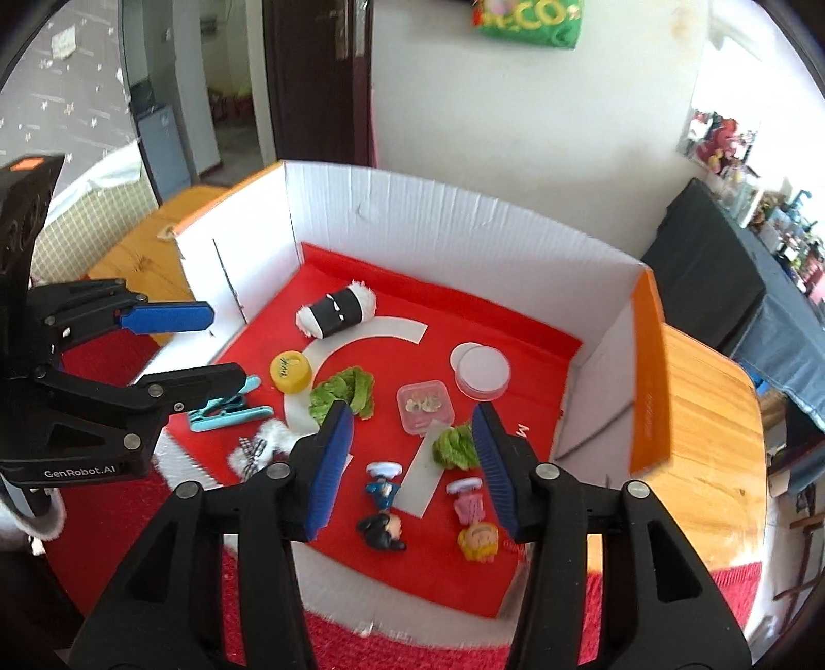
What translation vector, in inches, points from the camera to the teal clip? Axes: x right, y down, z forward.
(-4.8, 2.2, 6.9)
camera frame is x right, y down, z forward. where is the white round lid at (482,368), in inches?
(2.0, 1.1, 8.7)
